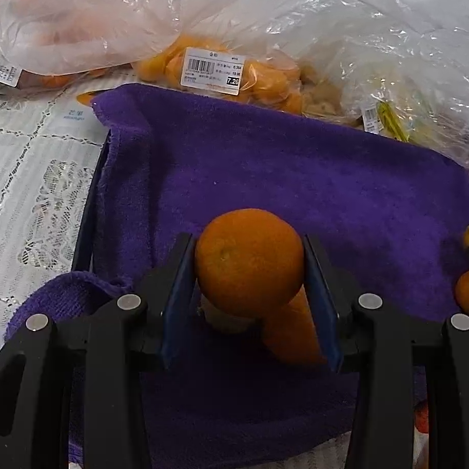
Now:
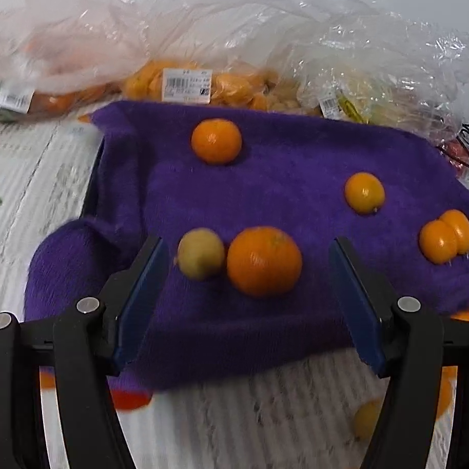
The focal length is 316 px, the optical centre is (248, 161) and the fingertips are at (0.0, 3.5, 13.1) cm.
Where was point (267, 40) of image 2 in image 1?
[313, 30]
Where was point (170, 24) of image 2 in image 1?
out of view
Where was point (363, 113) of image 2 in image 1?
[405, 130]
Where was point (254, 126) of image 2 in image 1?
[291, 134]
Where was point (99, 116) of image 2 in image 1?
[105, 105]
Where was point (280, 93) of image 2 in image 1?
[318, 93]
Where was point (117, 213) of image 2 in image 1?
[121, 246]
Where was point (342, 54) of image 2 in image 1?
[397, 61]
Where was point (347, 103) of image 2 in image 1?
[387, 115]
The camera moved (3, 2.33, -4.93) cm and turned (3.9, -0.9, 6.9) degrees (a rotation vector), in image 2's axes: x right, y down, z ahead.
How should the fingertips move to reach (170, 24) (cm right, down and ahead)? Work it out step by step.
Match in image 1: out of view, so can't triangulate
Estimated depth ≈ 23.2 cm
Right of the camera ≈ -6.3 cm
Down from the camera ≈ -11.0 cm
From the fingertips = (right, down, depth) - fingertips = (-6.3, -11.0, 23.2) - (0.0, 3.5, 13.1) = (-6.3, -14.5, 10.1) cm
Is that point where the fingertips would close? no
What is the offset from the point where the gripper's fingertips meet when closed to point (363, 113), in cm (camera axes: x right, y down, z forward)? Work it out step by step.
Match in image 1: (405, 130)
Lens distortion: too large to triangulate
Estimated depth ≈ 34.0 cm
Right of the camera ≈ 13.1 cm
Down from the camera ≈ -5.5 cm
From the fingertips = (right, down, depth) - fingertips = (13.1, -5.5, 34.0) - (0.0, 3.5, 13.1) = (13.1, -9.0, 20.9) cm
Is that point where the fingertips would close? no
